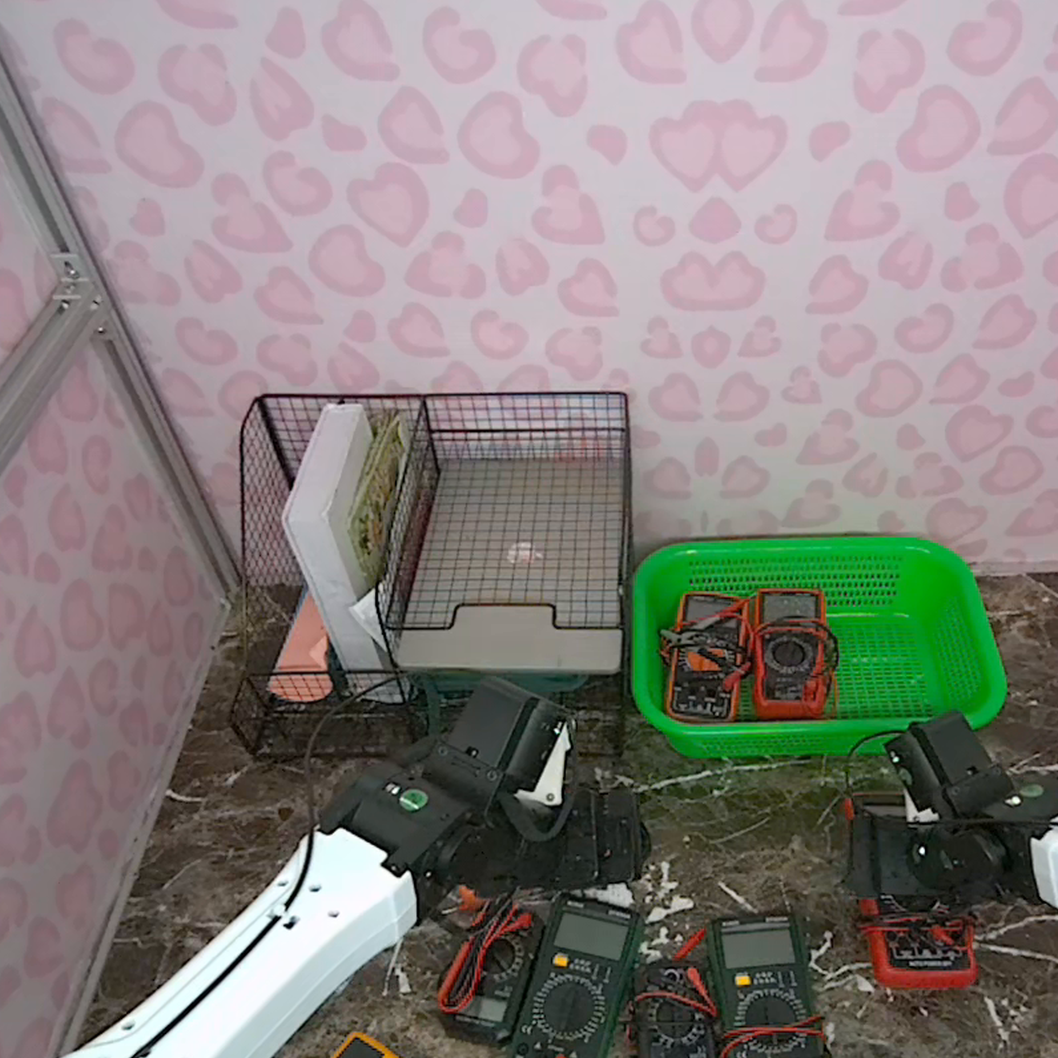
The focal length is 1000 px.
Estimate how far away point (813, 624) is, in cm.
110.7
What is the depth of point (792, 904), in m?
0.956
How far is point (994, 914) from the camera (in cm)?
94.6
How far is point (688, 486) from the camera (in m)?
1.179
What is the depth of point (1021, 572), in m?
1.247
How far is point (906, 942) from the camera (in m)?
0.849
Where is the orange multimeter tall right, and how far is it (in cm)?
(708, 640), 109.8 cm
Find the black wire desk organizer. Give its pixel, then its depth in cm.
(379, 539), 100.0 cm
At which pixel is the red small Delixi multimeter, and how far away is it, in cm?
(789, 627), 109.6 cm
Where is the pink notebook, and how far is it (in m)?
(306, 672), 1.048 m
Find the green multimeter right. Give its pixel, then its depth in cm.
(775, 1050), 83.2 cm
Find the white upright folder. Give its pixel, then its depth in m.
(345, 513), 0.965 m
